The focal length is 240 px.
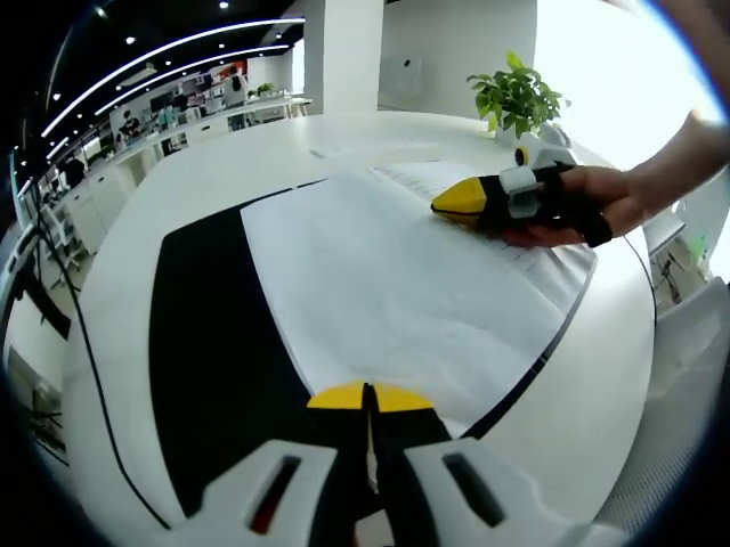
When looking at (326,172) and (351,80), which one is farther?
(351,80)

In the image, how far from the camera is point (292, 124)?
2.182 ft

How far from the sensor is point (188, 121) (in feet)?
5.992

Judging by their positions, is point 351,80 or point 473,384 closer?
point 473,384

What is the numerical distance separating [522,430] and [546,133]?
0.928 feet

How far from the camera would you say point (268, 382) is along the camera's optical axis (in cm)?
12.1

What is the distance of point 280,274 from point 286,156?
1.041ft

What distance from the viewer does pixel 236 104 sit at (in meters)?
2.924

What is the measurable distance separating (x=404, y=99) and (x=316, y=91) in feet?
4.105

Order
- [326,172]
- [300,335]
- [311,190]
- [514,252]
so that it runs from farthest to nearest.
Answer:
[326,172] > [311,190] > [514,252] > [300,335]

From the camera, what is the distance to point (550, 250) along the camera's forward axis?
0.206 meters

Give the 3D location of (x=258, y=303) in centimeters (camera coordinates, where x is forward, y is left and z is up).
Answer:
(16.0, 7.9, -2.1)

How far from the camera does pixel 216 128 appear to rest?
1.490 meters

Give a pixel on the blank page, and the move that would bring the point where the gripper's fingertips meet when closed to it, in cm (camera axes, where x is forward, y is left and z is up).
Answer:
(388,286), offset (5.7, -1.1, 4.9)

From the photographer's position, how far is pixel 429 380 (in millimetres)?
124

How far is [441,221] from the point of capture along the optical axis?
0.229 m

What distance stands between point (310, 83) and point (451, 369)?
3155 millimetres

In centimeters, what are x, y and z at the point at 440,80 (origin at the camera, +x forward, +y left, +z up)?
(210.6, -87.7, 234.2)
